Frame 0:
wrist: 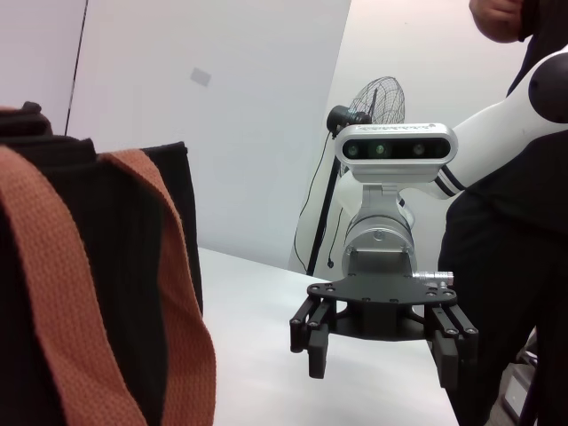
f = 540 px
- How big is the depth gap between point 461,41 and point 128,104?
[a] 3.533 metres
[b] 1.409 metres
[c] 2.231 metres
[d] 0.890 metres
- b
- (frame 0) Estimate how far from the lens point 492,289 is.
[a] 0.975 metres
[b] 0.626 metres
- a
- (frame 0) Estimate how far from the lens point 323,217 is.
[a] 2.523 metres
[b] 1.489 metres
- a
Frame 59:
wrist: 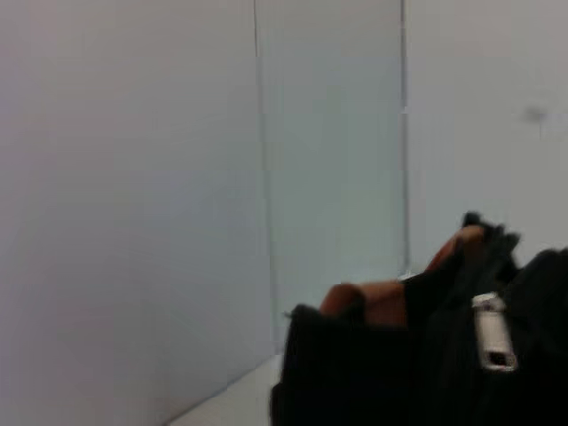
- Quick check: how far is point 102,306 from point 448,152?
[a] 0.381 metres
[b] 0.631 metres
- b
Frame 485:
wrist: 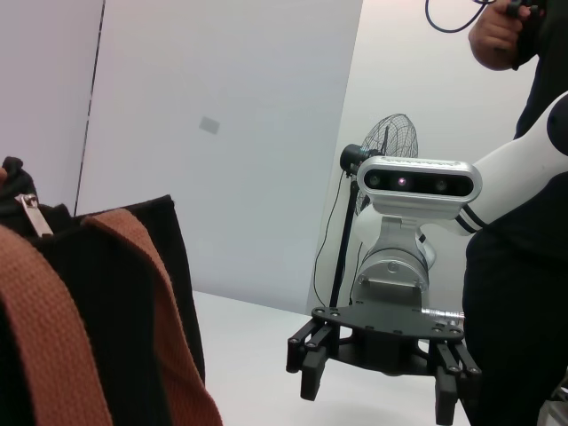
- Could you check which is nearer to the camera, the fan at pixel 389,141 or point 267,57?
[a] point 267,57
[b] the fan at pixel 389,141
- a
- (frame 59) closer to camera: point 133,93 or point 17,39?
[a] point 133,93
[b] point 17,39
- b
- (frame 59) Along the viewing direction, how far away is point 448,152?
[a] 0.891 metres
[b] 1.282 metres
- a
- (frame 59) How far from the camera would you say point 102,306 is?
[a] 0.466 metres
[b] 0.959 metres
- a
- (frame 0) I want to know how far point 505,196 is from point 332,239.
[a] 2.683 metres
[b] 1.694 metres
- b
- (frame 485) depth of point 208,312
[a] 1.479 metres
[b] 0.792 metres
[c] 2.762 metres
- b
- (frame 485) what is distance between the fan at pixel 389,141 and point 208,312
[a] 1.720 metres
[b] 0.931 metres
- a
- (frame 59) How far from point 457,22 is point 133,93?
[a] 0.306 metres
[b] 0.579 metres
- b
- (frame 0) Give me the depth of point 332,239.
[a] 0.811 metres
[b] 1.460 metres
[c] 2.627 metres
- c
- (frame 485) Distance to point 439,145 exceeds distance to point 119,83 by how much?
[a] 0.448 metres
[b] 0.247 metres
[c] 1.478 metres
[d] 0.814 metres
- c
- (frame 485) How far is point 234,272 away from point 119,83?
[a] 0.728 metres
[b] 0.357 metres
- b
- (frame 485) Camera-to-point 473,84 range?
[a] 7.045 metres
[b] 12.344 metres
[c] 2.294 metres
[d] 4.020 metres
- c
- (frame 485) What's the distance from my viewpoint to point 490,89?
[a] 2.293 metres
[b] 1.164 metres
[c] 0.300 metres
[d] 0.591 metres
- a
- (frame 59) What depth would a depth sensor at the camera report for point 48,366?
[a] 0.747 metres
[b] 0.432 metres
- b
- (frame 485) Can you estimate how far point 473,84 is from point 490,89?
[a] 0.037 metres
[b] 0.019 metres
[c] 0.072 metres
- c
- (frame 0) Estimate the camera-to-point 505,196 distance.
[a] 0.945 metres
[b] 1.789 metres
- a
